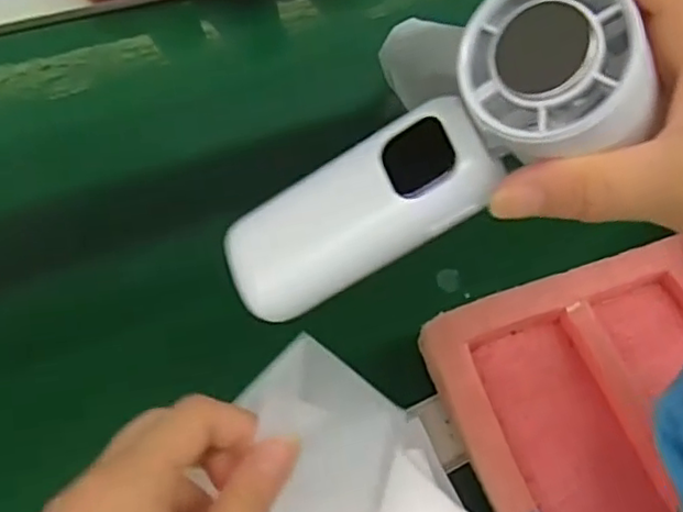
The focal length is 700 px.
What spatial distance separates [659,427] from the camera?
312mm

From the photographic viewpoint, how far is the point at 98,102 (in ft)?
1.847

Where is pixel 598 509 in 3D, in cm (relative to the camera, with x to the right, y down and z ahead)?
(13.5, 13.3, 36.3)

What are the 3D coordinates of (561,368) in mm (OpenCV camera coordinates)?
(131, 67, 408)

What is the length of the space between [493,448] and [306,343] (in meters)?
0.128

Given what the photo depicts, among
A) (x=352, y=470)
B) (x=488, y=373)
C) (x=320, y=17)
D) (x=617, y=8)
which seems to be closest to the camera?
(x=617, y=8)

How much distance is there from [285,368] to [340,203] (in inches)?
4.17

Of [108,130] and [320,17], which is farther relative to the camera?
[320,17]

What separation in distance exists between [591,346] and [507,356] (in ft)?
0.161

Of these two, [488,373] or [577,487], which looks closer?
[577,487]

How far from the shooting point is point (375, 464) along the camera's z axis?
0.299 meters

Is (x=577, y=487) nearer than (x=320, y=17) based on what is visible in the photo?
Yes

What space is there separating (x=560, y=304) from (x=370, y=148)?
0.226 m

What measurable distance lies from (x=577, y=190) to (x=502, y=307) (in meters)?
0.222

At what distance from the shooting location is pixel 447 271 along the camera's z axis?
464 millimetres

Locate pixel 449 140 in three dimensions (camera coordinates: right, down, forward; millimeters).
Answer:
(34, -37, 218)

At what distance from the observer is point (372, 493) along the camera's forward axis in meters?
0.297

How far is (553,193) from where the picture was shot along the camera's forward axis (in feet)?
0.656

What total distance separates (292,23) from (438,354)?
0.389 m

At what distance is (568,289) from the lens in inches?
16.46

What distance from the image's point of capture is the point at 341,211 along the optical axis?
23.3 cm

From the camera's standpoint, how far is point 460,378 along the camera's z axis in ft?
1.277

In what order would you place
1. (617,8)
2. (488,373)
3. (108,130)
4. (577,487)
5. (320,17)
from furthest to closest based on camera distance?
(320,17) → (108,130) → (488,373) → (577,487) → (617,8)
